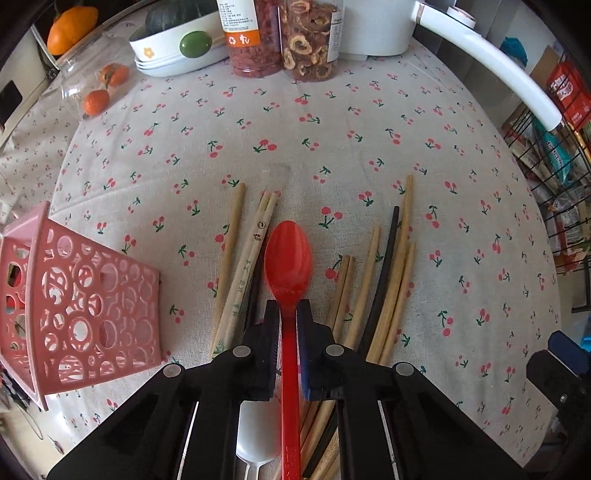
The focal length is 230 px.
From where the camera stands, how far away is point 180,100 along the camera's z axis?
18.1cm

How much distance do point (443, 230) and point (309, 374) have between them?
0.139 metres

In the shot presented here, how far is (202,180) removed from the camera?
15.5 cm

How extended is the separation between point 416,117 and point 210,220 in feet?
0.691

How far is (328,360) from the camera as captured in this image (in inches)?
2.97

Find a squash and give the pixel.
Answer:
[197, 44]

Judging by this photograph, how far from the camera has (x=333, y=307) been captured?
0.419 ft

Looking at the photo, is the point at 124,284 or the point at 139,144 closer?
the point at 124,284

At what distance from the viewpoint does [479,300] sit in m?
0.124

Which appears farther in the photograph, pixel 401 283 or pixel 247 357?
pixel 401 283

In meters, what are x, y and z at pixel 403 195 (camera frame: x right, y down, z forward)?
(0.084, -0.039, 0.148)

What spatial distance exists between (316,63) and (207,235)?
185mm

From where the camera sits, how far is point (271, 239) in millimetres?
134

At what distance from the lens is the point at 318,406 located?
11.0 cm

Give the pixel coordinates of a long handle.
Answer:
(497, 64)

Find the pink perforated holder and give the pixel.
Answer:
(81,318)

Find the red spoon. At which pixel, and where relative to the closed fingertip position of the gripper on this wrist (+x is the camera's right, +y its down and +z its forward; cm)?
(288, 259), offset (0.0, -2.9, -0.1)

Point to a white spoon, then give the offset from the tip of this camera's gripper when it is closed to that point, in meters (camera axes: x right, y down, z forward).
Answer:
(255, 436), offset (-0.021, 0.085, -0.023)

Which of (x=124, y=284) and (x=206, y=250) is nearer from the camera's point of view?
(x=124, y=284)

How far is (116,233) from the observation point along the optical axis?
145 millimetres

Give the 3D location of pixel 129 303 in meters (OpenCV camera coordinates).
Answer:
(-0.089, 0.030, 0.101)

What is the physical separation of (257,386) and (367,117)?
0.683 ft
